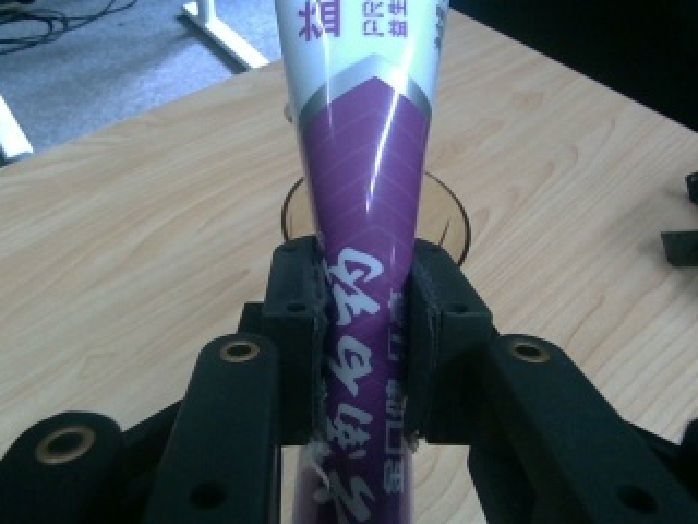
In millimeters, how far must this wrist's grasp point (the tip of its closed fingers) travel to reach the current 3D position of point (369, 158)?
33

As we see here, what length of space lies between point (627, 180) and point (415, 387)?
374mm

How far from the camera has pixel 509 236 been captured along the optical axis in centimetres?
33.7

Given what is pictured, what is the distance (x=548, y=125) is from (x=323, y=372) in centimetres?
40.0

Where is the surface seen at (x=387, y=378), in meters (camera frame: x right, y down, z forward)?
(0.007, 0.021, 0.088)

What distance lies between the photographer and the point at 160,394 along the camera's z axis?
243 millimetres

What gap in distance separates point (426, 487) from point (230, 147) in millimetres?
275

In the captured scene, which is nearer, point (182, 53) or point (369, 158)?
point (369, 158)

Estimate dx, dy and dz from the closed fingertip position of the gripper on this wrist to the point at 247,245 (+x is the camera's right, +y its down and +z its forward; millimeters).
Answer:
(-69, -13, 198)

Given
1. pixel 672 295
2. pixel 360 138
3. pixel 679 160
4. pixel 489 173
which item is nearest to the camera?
pixel 360 138

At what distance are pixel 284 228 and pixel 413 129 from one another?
0.378 ft

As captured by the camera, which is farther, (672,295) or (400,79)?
(672,295)

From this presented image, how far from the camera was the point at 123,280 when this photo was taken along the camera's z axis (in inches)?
11.16

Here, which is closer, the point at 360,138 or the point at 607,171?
the point at 360,138

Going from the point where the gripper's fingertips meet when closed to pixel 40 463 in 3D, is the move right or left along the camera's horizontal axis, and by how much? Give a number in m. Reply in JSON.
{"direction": "left", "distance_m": 0.038}

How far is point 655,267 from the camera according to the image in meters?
0.333

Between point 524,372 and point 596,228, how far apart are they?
320mm

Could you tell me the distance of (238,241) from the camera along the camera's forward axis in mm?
311

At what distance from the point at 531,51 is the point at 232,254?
38.6 cm

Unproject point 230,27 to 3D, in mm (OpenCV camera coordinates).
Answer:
(-428, -840, 1661)

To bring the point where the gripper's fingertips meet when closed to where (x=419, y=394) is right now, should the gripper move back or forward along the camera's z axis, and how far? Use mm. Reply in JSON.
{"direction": "back", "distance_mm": 28}

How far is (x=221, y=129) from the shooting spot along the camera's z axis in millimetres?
380

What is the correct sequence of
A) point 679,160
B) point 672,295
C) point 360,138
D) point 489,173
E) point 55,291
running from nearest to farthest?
point 360,138 < point 55,291 < point 672,295 < point 489,173 < point 679,160

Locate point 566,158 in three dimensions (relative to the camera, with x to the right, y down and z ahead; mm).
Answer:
(174, -84, 397)

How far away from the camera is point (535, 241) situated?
337mm

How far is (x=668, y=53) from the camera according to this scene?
107.0cm

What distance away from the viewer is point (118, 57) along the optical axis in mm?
1486
